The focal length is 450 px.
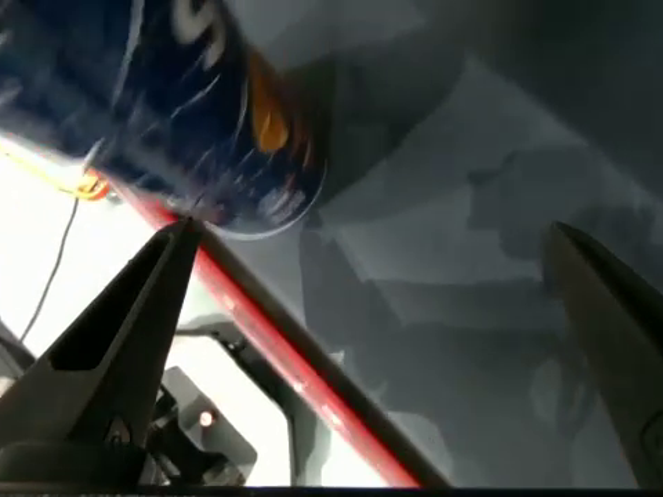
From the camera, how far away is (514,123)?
0.213 meters

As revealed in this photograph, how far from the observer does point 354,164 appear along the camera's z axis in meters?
0.219

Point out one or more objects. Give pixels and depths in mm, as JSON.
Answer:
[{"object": "red lip", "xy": [299, 362], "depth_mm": 204}]

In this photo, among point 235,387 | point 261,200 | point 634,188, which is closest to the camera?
point 261,200

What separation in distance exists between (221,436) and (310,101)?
85.0 centimetres

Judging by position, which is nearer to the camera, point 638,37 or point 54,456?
point 54,456

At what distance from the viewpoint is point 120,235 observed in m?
1.194

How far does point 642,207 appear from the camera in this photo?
19.9 cm

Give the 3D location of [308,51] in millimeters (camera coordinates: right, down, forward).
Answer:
(-12, -102, 232)

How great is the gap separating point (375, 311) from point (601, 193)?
11.7cm

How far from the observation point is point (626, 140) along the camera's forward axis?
206mm

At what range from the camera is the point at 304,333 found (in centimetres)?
20.6

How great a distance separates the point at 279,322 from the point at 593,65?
0.194 metres

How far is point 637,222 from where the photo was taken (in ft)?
0.652

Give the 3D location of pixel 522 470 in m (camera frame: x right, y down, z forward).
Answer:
(0.080, 0.093, 0.186)

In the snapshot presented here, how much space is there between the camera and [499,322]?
0.198 meters

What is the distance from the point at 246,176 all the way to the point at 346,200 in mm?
74

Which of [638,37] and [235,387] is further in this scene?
[235,387]
